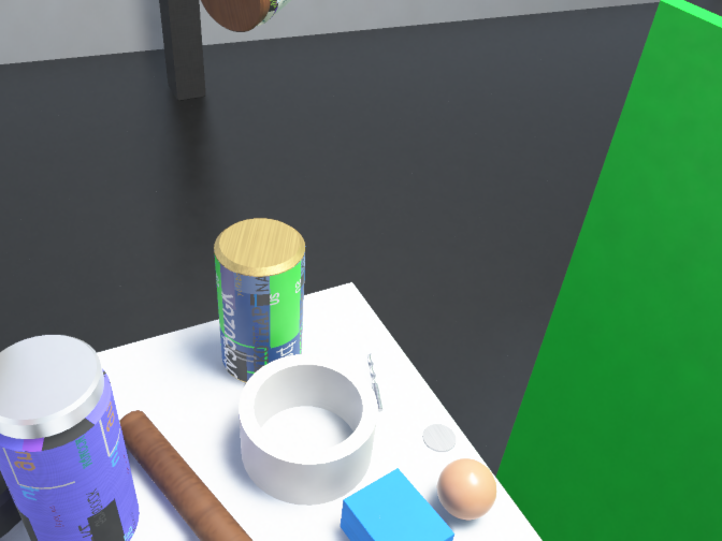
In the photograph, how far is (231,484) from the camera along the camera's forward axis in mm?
490

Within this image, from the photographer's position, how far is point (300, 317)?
539mm

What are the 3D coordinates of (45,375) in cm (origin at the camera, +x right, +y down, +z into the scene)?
(-16.6, 5.5, 36.2)

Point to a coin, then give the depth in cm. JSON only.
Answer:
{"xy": [438, 438], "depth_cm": 53.4}

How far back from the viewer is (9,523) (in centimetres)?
44.2

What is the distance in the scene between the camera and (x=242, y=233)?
20.15 inches

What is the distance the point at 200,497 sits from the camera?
1.484 feet

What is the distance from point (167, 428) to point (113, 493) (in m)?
0.12

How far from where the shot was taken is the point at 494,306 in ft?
5.68

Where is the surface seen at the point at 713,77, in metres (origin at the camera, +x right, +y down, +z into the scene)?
(0.298, -0.164, 0.618)

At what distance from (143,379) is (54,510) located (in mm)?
178

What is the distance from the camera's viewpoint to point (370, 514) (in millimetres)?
445

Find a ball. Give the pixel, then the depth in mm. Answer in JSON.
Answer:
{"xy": [466, 488], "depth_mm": 463}

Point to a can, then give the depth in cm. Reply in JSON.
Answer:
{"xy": [259, 294], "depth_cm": 49.4}

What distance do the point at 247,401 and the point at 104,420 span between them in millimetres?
128

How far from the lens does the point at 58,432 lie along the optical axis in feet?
1.15

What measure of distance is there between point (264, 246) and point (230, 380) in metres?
0.13
